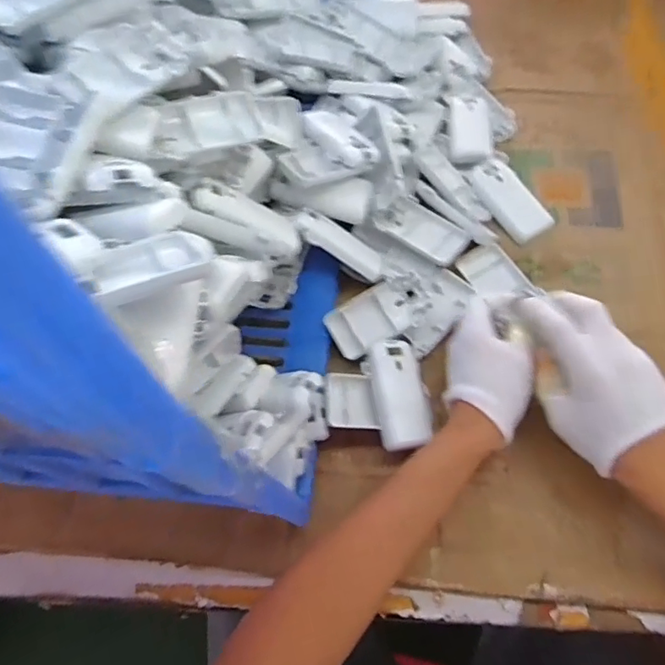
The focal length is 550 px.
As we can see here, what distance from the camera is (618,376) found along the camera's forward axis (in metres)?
0.379

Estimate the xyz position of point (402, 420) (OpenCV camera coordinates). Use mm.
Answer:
(58, 72, 448)

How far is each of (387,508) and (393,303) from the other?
0.181 metres

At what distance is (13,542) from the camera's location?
0.453 m

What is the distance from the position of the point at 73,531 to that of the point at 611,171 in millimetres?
611

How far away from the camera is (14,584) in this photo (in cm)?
43.8

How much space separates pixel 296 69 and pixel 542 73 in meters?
0.297

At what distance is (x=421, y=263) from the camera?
52.5 cm

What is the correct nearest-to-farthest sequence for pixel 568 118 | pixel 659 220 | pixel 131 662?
pixel 659 220 → pixel 568 118 → pixel 131 662

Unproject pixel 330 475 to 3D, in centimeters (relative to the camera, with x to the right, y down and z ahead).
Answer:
(-0.2, 12.2, 46.3)

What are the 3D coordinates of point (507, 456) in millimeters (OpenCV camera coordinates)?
(148, 105, 457)

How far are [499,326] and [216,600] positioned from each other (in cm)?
32.1

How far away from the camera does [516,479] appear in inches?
17.84

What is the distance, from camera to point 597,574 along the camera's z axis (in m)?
0.423

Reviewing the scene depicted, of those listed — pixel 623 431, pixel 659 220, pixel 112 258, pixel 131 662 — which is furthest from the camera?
pixel 131 662

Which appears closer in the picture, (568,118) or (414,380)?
(414,380)

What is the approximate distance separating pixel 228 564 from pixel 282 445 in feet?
0.391

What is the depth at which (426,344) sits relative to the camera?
0.494m

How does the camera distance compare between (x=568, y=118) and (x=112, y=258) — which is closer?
(x=112, y=258)

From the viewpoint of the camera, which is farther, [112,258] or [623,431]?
[623,431]

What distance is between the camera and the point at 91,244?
0.288 m

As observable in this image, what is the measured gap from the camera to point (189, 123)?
0.420 metres

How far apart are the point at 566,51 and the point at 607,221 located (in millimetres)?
250
